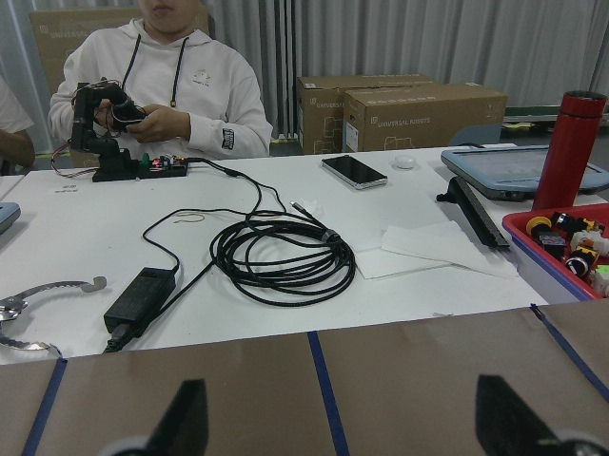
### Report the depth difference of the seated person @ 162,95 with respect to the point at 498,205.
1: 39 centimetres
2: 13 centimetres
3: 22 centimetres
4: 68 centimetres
1

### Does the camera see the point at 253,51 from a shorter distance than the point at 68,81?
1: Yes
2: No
2

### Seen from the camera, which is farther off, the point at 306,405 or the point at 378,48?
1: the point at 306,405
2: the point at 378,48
2

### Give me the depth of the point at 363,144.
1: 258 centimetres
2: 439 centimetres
1

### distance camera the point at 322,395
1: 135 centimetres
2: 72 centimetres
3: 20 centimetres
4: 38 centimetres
4

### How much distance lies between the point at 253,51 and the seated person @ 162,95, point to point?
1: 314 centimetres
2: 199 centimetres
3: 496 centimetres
2

